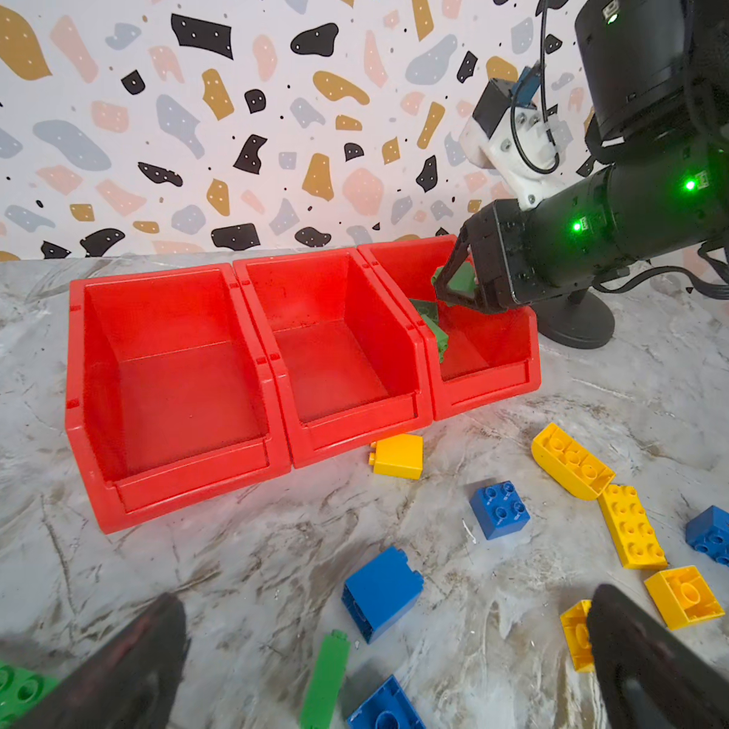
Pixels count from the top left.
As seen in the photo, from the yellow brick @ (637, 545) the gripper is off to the left.
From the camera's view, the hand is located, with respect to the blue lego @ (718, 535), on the left.
